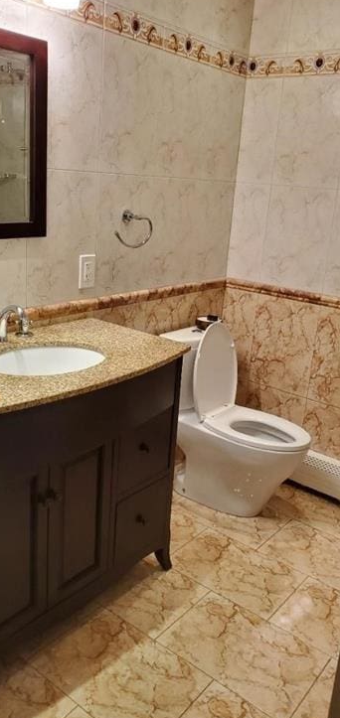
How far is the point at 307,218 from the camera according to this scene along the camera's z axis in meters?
2.53

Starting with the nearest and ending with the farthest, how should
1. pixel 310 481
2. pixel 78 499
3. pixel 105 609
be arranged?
pixel 78 499, pixel 105 609, pixel 310 481

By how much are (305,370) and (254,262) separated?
57cm

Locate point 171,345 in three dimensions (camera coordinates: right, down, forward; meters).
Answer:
(0.00, -0.04, 1.83)

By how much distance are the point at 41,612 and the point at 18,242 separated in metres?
1.09

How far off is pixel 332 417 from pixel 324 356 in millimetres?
289

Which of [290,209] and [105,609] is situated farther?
[290,209]

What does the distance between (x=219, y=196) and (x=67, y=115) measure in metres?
0.97

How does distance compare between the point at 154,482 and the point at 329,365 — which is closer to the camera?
the point at 154,482

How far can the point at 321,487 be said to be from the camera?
270 cm

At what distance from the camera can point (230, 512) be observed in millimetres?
2491

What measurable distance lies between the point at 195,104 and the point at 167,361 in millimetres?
1213

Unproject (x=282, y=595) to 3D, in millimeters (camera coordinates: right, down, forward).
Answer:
(396, 831, 2020)

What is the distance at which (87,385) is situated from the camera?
144 cm

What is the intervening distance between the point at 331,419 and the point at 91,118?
1653 millimetres

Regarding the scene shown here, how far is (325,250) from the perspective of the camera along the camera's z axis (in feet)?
8.21

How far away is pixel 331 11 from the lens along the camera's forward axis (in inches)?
90.3

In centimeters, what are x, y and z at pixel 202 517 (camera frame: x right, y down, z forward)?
(14, 68, 245)

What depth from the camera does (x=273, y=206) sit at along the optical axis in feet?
8.59

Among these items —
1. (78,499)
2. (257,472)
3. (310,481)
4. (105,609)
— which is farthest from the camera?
(310,481)

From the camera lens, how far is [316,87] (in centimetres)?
238

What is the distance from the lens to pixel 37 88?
1699 mm
